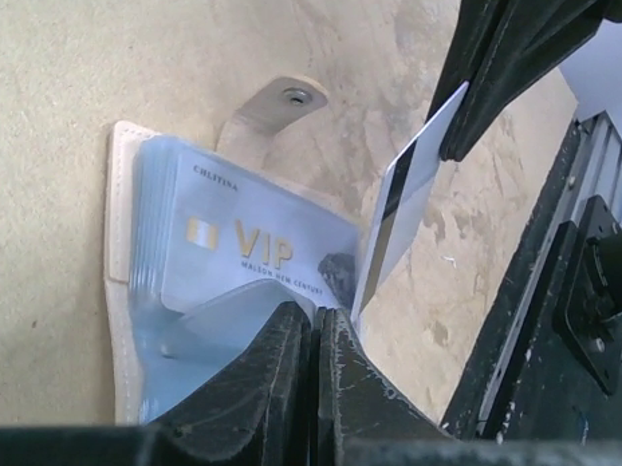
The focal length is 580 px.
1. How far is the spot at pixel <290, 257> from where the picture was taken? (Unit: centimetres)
roughly 21.0 cm
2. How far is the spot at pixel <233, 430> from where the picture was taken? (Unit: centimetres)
roughly 7.2 cm
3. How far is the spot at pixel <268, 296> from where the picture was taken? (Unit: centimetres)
roughly 19.8 cm
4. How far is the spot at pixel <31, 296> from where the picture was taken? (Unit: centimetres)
roughly 16.1 cm
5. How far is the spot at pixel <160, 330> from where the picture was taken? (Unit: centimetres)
roughly 17.1 cm
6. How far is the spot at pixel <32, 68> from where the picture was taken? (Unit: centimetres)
roughly 18.5 cm
